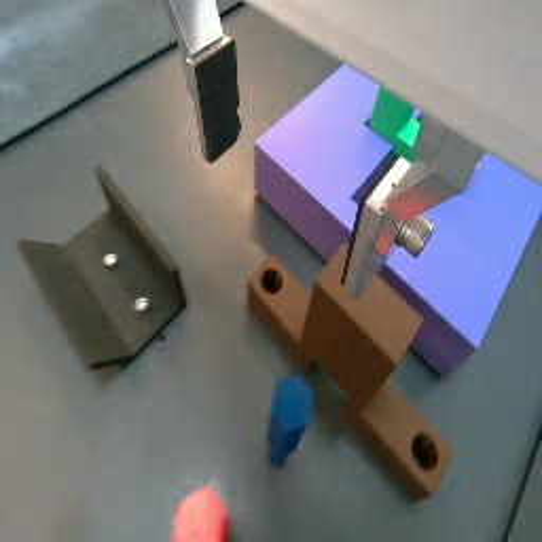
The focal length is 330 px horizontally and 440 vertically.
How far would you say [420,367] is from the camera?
288 mm

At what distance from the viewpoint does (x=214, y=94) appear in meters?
0.151

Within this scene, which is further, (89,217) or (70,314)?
(89,217)

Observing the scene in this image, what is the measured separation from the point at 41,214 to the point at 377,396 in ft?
1.144

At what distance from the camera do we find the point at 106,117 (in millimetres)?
406

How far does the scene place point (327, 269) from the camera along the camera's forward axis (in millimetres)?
206

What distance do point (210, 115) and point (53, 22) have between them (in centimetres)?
36.8

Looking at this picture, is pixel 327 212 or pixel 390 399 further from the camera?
pixel 327 212

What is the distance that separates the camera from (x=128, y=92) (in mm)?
428

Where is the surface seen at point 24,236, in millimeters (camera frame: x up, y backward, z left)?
(26, -327, 240)

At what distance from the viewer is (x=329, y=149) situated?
320 mm

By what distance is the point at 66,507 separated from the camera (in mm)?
233

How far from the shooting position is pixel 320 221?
0.302 metres

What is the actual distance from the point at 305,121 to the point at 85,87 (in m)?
0.285

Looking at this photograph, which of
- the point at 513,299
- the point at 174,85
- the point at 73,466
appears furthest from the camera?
the point at 174,85

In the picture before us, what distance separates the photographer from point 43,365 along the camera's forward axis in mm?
274

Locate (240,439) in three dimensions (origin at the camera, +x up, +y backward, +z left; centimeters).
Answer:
(-9.9, -25.8, 1.9)

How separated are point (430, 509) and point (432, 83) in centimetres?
25.7

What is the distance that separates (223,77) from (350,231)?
0.164m

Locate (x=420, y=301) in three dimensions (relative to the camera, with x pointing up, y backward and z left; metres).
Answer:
(-0.018, -0.259, -0.122)

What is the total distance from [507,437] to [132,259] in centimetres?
34.6

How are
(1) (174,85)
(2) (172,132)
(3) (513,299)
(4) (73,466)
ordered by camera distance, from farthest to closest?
(1) (174,85) > (2) (172,132) > (3) (513,299) > (4) (73,466)

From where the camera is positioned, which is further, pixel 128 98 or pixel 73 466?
pixel 128 98
